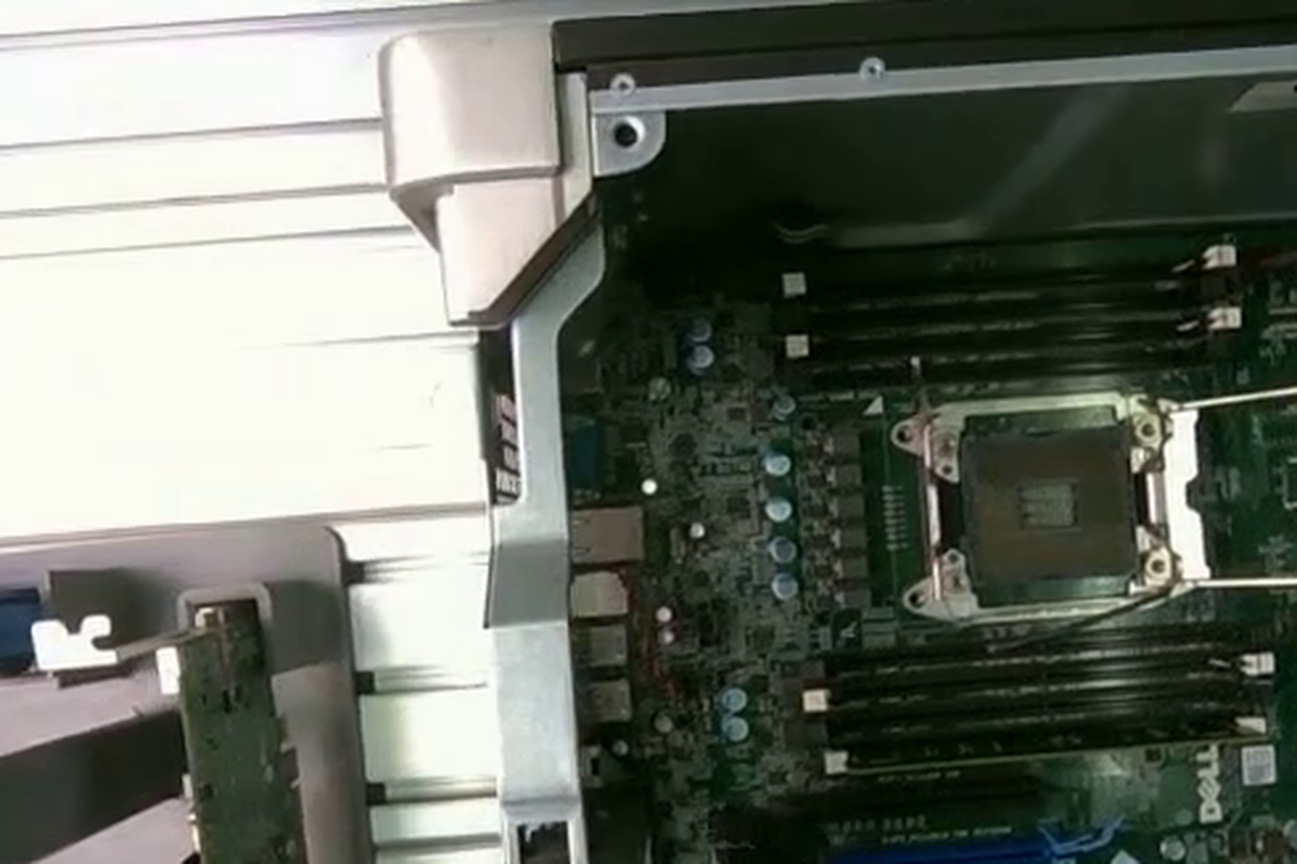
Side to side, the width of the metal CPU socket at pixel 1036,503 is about 5.9 centimetres.
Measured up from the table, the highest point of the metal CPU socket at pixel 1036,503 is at 2.0 centimetres.
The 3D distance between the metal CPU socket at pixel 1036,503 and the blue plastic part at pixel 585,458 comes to 15.4 centimetres.
